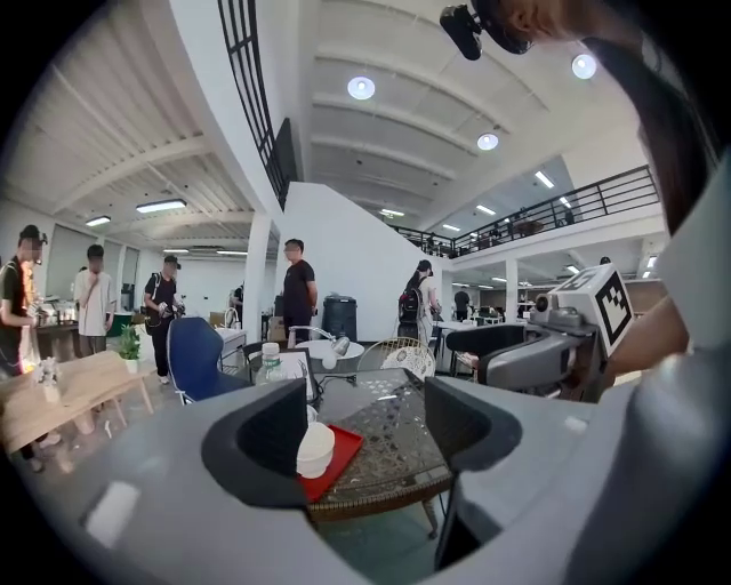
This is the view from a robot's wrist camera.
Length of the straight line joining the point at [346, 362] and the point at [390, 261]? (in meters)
3.09 m
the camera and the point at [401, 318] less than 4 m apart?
Yes
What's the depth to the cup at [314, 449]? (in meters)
0.24 m
